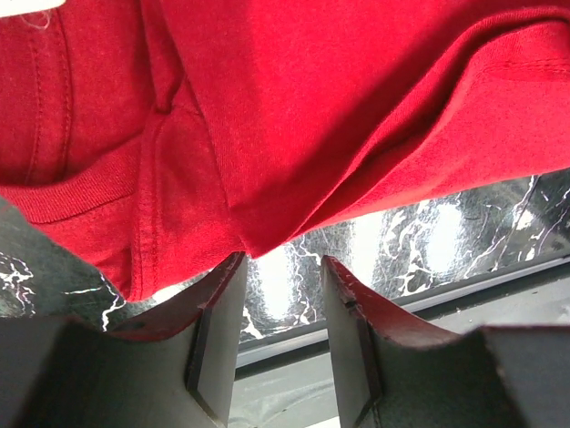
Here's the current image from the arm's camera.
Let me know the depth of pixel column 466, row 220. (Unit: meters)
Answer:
about 0.231 metres
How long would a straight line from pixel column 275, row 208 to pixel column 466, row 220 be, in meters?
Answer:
about 0.142 metres
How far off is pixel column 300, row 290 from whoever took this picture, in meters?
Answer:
about 0.223 metres
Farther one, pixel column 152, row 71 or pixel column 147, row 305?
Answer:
pixel column 147, row 305
